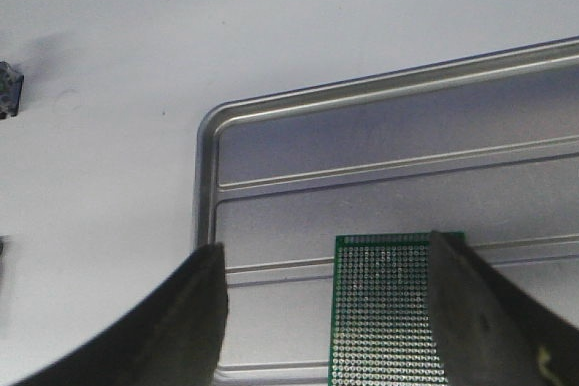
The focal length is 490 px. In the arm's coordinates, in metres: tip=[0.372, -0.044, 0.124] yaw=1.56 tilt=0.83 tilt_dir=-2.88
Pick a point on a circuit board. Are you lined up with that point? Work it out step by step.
Circuit board: pixel (388, 314)
Going straight down, the gripper lands at: (400, 315)
Gap right in the picture ≈ -0.005 m
Gap up in the picture ≈ 0.001 m
Picture right, in the arm's axes = (cos(yaw), sin(yaw)) = (cos(1.56), sin(1.56)) = (0.011, 1.000)
Picture up, in the arm's axes = (-sin(yaw), cos(yaw)) = (-1.000, 0.011)
Move = gap right × picture right + gap up × picture up = -0.005 × (0.011, 1.000) + 0.001 × (-1.000, 0.011) = (-0.001, -0.005) m
New position = tip + move = (0.372, -0.044) + (-0.001, -0.005) = (0.371, -0.049) m
Distance to move = √((-0.001)² + (-0.005)²) = 0.005 m
Lined up (within 0.02 m)? 0.005 < 0.02, so yes
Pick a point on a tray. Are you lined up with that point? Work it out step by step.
Tray: pixel (300, 128)
Going straight down, the gripper lands at: (400, 315)
Gap right in the picture ≈ -0.043 m
Gap up in the picture ≈ 0.097 m
Picture right, in the arm's axes = (cos(yaw), sin(yaw)) = (cos(1.56), sin(1.56)) = (0.011, 1.000)
Picture up, in the arm's axes = (-sin(yaw), cos(yaw)) = (-1.000, 0.011)
Move = gap right × picture right + gap up × picture up = -0.043 × (0.011, 1.000) + 0.097 × (-1.000, 0.011) = (-0.097, -0.042) m
New position = tip + move = (0.372, -0.044) + (-0.097, -0.042) = (0.275, -0.086) m
Distance to move = √((-0.097)² + (-0.042)²) = 0.106 m
Lined up (within 0.02 m)? 0.106 ≥ 0.02, so no
